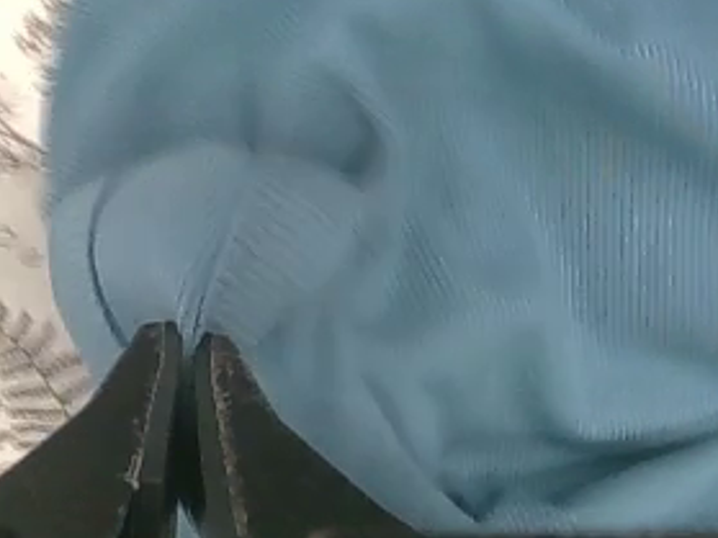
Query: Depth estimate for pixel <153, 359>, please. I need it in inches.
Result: ~5.0 inches
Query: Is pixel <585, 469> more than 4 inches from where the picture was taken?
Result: yes
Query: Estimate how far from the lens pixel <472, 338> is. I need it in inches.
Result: ~7.5 inches
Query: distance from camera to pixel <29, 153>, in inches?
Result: ~8.5 inches
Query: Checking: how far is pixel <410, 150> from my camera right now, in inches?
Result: ~7.1 inches
